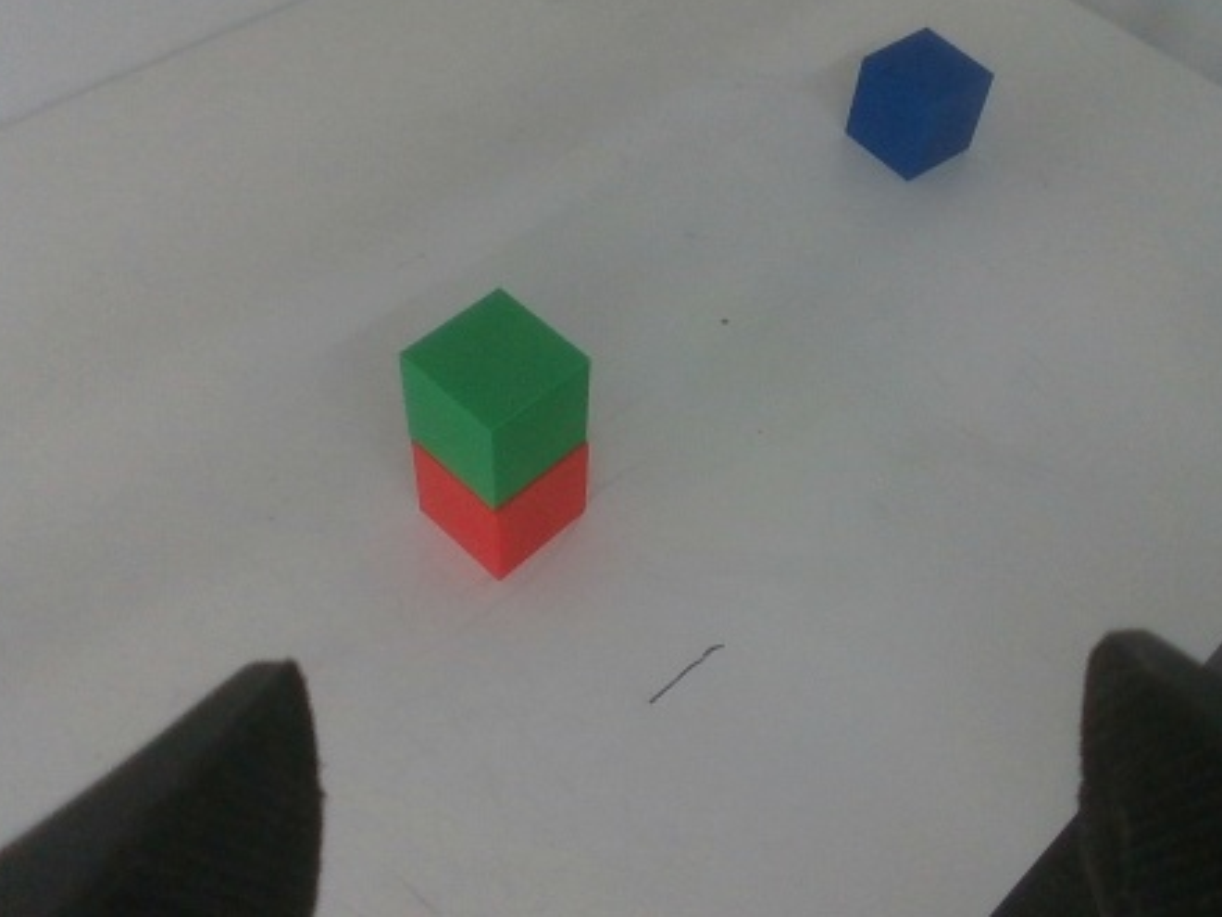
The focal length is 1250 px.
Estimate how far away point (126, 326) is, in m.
0.61
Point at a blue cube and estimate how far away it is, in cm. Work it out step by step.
Pixel: (926, 81)
Edges: (878, 156), (953, 49)
Size in the image = √((953 − 878)² + (156 − 49)²) = 131 px
Real size ≈ 6.7 cm
Distance from the camera = focal length × real size / size in the image = 1250 × 6.7 / 131 = 63.9 cm
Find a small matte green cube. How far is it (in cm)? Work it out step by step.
Pixel: (492, 370)
Edges: (424, 449), (565, 340)
Size in the image = √((565 − 424)² + (449 − 340)²) = 178 px
Real size ≈ 7.1 cm
Distance from the camera = focal length × real size / size in the image = 1250 × 7.1 / 178 = 49.9 cm
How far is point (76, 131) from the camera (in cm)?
69.6
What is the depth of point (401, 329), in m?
0.61
